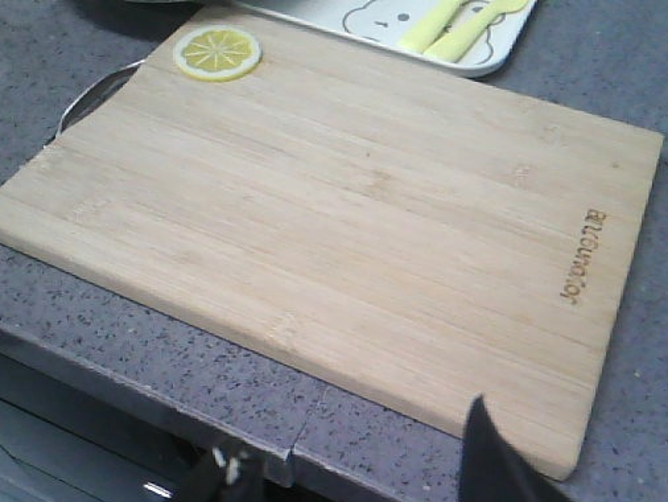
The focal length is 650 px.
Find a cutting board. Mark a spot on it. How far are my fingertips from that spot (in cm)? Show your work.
Where the fingertips would meet: at (361, 480), depth ≈ 11.7 cm
Cutting board: at (411, 231), depth ≈ 34.8 cm
Forward = object depth - fingertip depth = 34.8 - 11.7 = 23.1 cm
Right of the fingertips ≈ 3.3 cm
Down from the fingertips ≈ -6.9 cm
Total distance = √(forward² + right² + down²) = √(23.1² + 3.3² + (-6.9)²) = 24.3 cm
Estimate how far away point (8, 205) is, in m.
0.35
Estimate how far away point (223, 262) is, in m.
0.33
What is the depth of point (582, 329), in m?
0.31
